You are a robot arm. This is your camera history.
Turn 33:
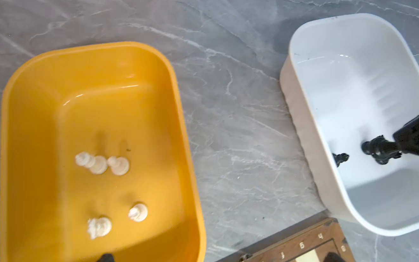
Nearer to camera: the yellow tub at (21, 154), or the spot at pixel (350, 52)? The yellow tub at (21, 154), by the look of it.
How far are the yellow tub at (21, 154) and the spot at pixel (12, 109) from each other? Close to 42 millimeters.
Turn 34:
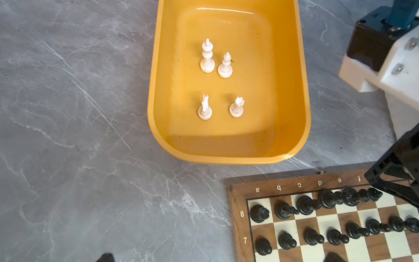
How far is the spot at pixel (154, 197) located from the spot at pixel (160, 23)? I get 182 millimeters.
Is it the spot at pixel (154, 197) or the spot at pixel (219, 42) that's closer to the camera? The spot at pixel (154, 197).
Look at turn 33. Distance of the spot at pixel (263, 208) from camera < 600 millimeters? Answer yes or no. yes
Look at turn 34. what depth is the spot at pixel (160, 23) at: Somewhere near 244 millimeters.
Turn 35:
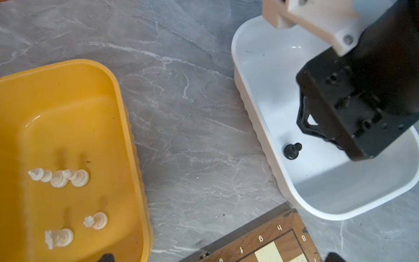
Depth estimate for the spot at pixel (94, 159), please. Depth: 285 millimeters.
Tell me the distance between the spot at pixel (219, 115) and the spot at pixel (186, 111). That's roughly 47 millimeters.
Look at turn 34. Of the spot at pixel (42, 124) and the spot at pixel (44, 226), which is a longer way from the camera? The spot at pixel (42, 124), by depth.
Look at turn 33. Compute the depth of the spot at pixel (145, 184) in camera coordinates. 259 millimeters, roughly.
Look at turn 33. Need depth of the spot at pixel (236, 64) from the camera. It's about 322 millimeters away.
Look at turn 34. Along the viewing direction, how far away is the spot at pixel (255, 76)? 300 millimeters or so.
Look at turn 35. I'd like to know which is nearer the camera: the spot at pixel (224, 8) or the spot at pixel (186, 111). The spot at pixel (186, 111) is closer to the camera.
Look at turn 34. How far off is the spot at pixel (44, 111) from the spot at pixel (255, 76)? I get 272 millimeters.
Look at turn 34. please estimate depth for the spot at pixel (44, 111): Roughly 278 millimeters.
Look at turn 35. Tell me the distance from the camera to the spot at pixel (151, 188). I'd say 276 millimeters.
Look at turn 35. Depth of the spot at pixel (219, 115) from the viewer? It's about 309 millimeters away.
